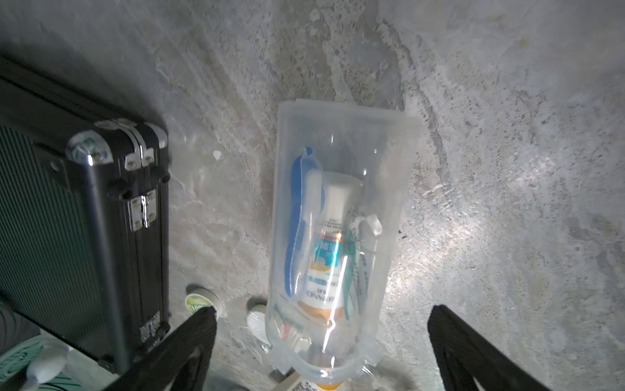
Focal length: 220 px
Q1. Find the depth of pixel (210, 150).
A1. Approx. 19.1 cm

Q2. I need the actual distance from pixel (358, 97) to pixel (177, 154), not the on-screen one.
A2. Approx. 16.8 cm

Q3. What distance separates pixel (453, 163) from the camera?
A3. Approx. 14.8 cm

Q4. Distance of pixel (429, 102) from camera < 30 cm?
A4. Yes

